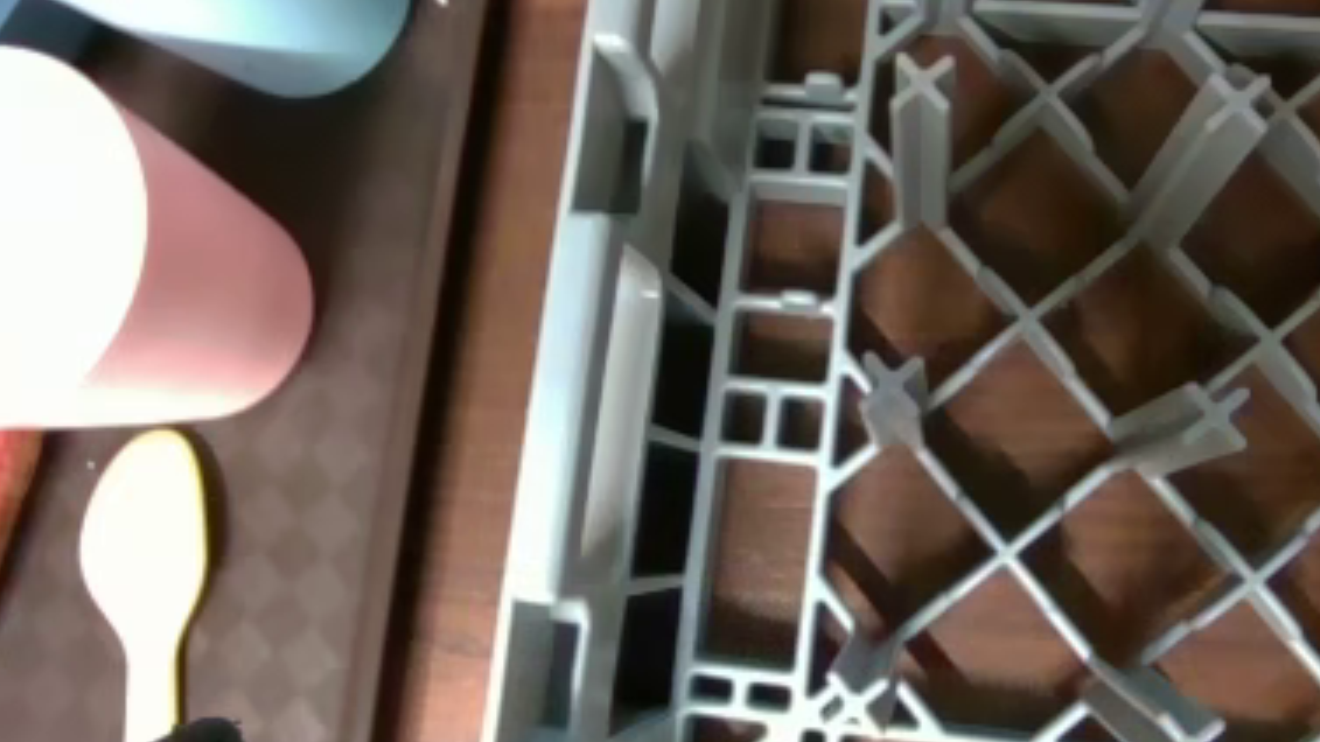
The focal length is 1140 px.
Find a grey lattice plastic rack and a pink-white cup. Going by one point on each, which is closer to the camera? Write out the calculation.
Grey lattice plastic rack: pixel (691, 736), depth ≈ 26.9 cm
Pink-white cup: pixel (47, 285), depth ≈ 22.0 cm
Depths: 22.0 < 26.9
Closer: pink-white cup
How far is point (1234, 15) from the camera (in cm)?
27.2
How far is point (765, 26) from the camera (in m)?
0.281
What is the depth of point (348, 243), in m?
0.300
